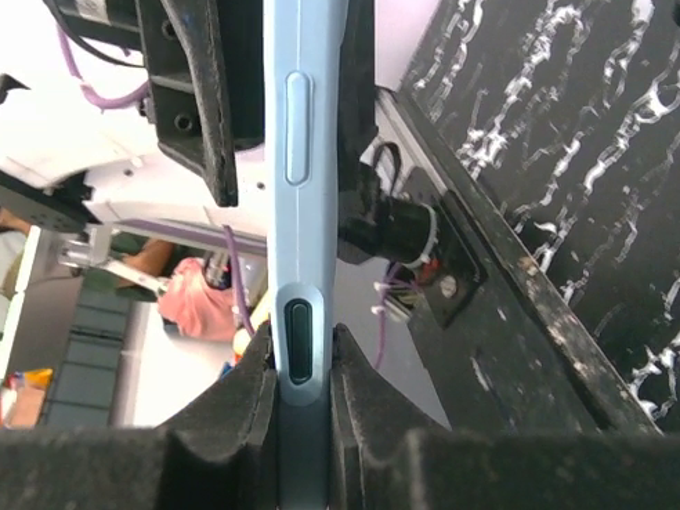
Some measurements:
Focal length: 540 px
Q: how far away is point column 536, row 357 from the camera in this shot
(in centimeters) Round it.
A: approx. 39 cm
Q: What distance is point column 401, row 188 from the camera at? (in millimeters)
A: approx. 643 mm
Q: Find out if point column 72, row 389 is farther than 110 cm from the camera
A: yes
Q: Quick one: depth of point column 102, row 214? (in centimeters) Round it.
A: approx. 49 cm
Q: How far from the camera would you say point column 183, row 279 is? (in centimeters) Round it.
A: approx. 145 cm
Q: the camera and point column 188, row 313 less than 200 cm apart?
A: yes
